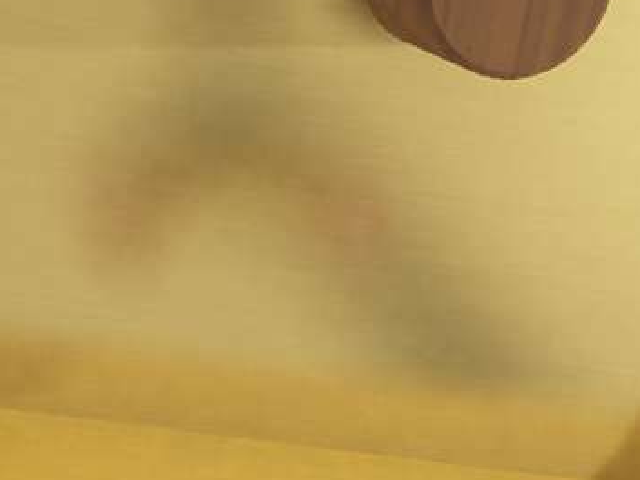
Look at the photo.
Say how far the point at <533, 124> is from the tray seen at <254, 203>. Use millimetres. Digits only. 67
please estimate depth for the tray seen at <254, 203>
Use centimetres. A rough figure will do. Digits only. 19
